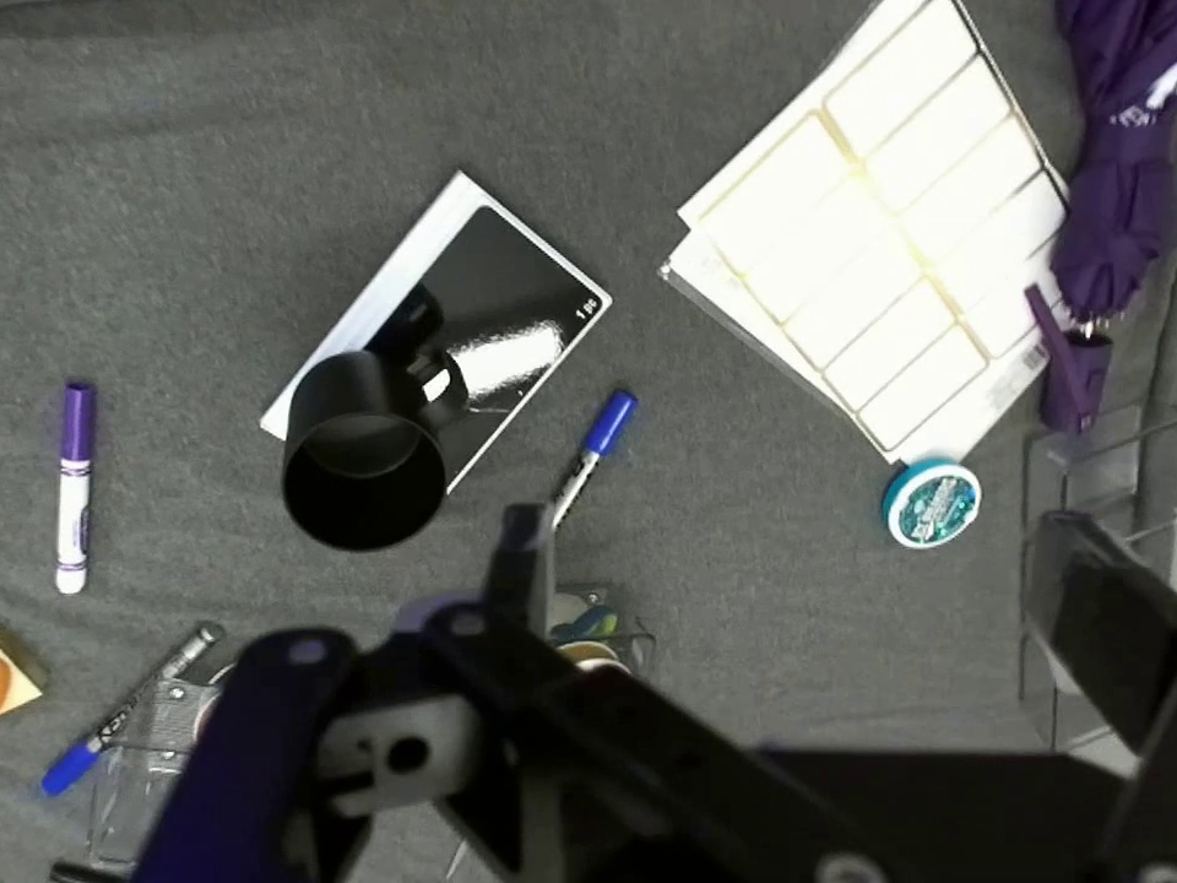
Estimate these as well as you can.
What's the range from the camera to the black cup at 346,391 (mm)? Its depth is about 471 mm.
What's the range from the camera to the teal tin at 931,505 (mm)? Its depth is about 745 mm.
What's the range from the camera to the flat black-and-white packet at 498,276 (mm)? Its depth is about 545 mm.
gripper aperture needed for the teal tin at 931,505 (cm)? Maybe 8.2 cm.
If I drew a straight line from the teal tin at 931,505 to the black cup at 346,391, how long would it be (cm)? About 48.9 cm, straight-line.
